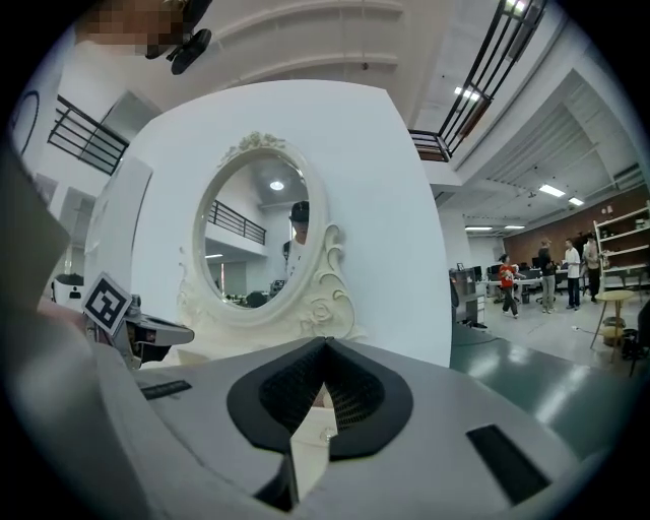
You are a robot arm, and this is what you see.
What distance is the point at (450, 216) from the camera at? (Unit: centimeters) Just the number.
305.0
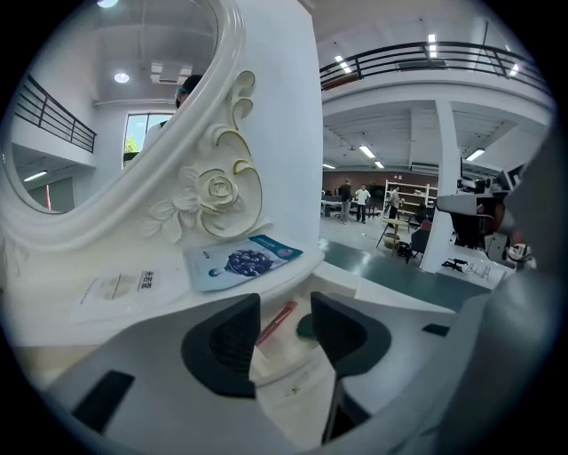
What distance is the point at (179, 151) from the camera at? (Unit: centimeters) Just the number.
13.8
